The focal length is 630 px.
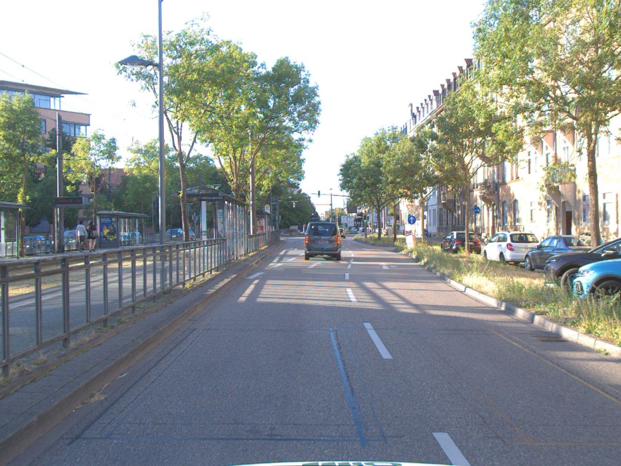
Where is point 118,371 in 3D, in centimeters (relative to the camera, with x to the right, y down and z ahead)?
(-200, 138, 657)

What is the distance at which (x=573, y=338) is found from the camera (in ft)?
30.6

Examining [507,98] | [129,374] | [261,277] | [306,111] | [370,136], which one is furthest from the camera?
[370,136]

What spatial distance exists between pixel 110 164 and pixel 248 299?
114ft

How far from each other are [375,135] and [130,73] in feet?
132

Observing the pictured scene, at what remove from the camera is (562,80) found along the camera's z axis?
15.1 meters

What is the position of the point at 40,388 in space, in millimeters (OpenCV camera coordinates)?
(-2264, 1243, 5297)

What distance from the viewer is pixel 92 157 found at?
4323cm

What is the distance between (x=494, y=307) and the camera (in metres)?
12.7

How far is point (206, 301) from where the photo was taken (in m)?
12.6

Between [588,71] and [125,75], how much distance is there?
40.1ft

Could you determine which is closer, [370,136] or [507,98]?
[507,98]

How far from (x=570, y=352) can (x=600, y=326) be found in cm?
140

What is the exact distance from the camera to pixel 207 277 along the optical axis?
54.6 feet

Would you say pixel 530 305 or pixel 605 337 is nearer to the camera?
pixel 605 337

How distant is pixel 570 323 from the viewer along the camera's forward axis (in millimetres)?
9733

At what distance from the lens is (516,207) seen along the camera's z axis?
50.9 meters

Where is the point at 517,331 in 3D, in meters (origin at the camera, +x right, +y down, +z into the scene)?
(3.24, 1.46, 9.77)

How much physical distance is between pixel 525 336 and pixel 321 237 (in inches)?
857

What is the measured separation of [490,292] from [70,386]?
35.6ft

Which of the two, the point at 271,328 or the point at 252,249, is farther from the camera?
the point at 252,249

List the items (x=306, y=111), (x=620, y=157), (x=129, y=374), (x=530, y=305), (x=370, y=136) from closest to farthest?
(x=129, y=374)
(x=530, y=305)
(x=306, y=111)
(x=620, y=157)
(x=370, y=136)

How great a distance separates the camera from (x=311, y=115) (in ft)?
106
